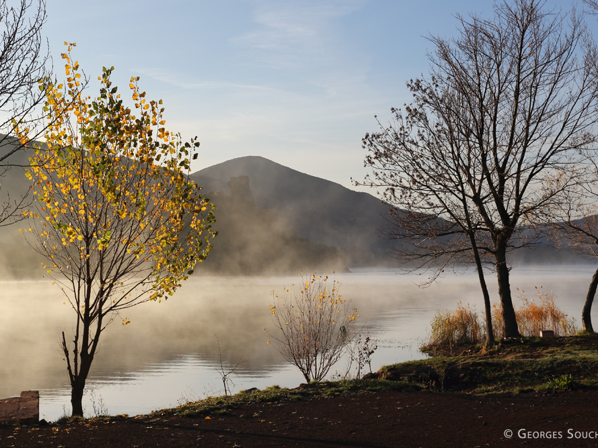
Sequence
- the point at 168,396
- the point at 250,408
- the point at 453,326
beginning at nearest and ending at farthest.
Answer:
1. the point at 250,408
2. the point at 168,396
3. the point at 453,326

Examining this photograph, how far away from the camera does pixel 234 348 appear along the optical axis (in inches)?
841

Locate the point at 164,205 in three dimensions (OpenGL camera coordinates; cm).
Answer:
(-223, 31, -837)

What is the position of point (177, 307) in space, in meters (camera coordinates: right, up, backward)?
(-10.43, -7.14, -43.24)

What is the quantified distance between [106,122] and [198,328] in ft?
70.6

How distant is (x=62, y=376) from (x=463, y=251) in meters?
14.0

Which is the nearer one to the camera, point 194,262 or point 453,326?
point 194,262

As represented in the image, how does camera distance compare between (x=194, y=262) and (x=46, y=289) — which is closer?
(x=194, y=262)

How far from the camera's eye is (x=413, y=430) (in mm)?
6548

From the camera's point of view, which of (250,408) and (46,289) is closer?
(250,408)

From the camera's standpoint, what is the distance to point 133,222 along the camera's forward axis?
8562 millimetres

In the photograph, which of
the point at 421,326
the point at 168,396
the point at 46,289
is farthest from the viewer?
the point at 46,289

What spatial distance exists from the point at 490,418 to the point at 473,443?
3.94 ft

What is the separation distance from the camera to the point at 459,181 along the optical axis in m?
14.3

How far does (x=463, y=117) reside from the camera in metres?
14.5

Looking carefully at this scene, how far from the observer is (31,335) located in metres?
27.1

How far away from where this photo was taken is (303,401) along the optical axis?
8613mm

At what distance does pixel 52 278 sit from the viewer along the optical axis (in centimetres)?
893

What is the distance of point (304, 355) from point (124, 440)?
6.75 meters

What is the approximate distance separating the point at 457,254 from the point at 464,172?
271 centimetres

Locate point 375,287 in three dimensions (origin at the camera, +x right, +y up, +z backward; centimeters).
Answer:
(853, -719, -5731)

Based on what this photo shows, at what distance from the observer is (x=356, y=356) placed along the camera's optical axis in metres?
16.9

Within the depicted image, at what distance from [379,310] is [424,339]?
12293 mm
